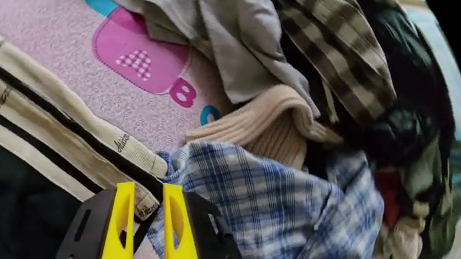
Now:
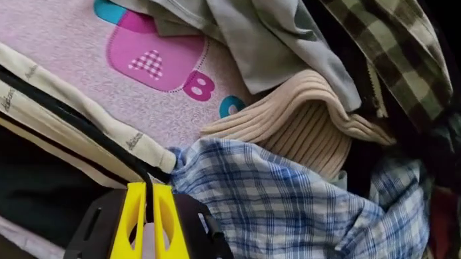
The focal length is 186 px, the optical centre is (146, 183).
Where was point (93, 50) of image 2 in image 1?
[77, 37]
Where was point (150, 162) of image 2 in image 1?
[141, 166]
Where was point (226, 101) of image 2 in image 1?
[205, 110]
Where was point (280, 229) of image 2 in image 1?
[266, 222]
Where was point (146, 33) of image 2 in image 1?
[137, 33]
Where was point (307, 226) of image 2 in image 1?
[288, 214]
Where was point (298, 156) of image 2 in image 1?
[272, 156]
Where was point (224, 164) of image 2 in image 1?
[214, 167]
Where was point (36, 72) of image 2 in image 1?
[5, 50]
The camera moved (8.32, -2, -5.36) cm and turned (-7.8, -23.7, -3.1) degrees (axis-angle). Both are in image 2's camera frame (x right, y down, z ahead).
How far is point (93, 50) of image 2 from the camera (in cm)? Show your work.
In image 1: (77, 37)
Lens distortion: too large to triangulate
Depth by eye ~ 24.1 cm
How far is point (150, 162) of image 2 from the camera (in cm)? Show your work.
In image 1: (141, 166)
Lens distortion: small
Corrected for the turn = (141, 166) rotated by (7.8, 23.7, 3.1) degrees = (225, 139)
Disparity in x = 225 - 150 = 75 px
Pixels from centre = 225 - 146 = 79 px
Depth = (focal length * move right - pixels from centre * move ahead) / disparity = (186 * 8.32 - 79 * (-5.36)) / 75 = (1547.52 - (-423.44)) / 75 = 1970.96 / 75 = 26.3 cm
